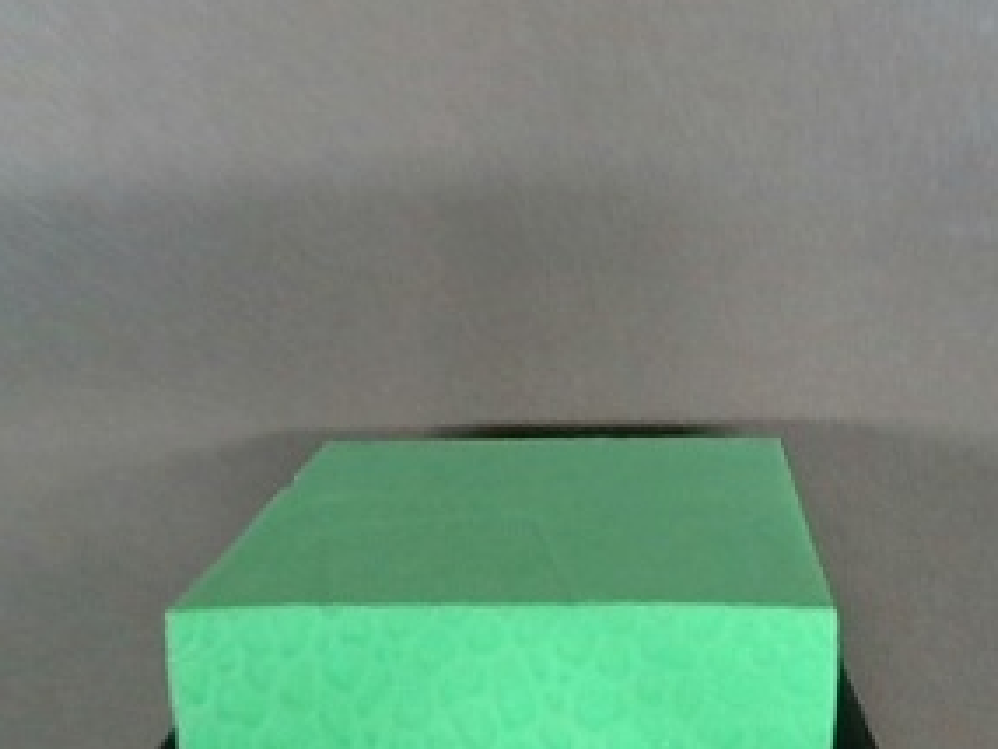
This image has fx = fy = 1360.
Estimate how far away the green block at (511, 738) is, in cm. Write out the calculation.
Physical span ≈ 5.9 cm
Endpoints: (180, 738), (828, 738)
Span in pixels = 828 − 180 = 648 px
Depth = focal length × physical span ÷ span in pixels = 1360 × 5.9 ÷ 648 = 12.4 cm
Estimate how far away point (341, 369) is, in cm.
19.8
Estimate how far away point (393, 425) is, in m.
0.198
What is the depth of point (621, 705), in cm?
12.0
